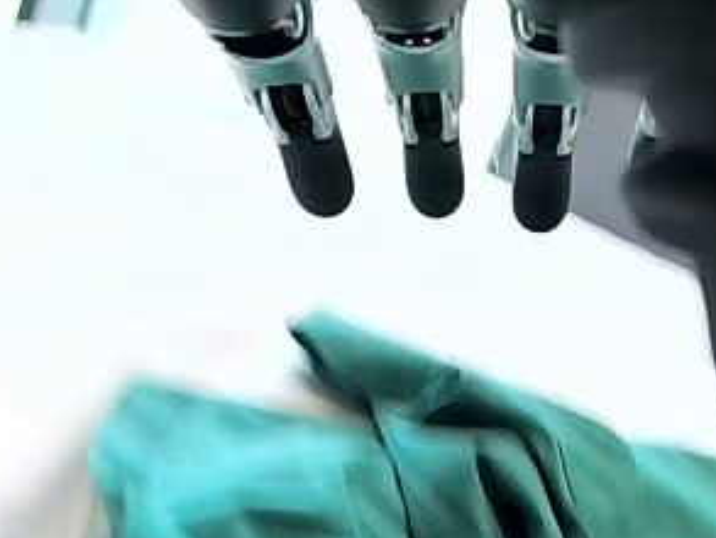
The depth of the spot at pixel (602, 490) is 26.4 cm.
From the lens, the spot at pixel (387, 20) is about 13.5 cm away.
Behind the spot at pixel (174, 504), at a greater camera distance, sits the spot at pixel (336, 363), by 9.9 cm.
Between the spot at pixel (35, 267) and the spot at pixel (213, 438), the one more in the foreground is the spot at pixel (213, 438).
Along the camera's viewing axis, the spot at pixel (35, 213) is 41.9 cm out.
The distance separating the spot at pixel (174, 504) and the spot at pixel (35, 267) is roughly 19.0 cm.
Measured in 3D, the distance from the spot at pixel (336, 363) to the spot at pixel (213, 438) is 7.1 cm.
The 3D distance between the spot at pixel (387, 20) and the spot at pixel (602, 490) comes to 20.0 cm.
